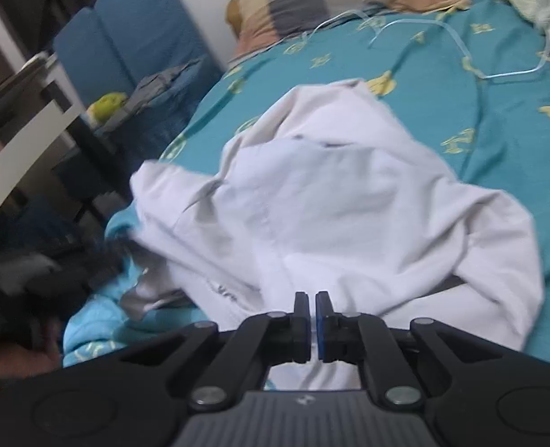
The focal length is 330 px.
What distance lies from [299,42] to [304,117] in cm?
60.2

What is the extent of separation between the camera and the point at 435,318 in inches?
6.70

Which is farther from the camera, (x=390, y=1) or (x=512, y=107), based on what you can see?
(x=390, y=1)

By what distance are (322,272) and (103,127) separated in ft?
3.737

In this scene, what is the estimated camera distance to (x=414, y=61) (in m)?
0.469

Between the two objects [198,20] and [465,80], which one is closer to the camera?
[465,80]

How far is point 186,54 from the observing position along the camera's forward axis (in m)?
1.241

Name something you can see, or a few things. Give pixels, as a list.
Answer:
- white cable (458, 42)

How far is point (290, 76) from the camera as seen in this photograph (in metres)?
0.614

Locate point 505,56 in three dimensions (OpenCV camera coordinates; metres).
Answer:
(0.356, -0.266, 0.379)

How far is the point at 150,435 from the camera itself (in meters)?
0.045

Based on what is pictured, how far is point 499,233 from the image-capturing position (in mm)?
176

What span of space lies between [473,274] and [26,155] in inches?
33.78

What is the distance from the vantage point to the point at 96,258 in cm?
21.4

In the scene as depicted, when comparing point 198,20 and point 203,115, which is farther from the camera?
point 198,20

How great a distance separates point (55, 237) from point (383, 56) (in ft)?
4.091

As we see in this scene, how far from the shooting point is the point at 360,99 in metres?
0.273

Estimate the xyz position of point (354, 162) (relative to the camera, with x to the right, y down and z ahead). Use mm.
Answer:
(53, -42, 217)
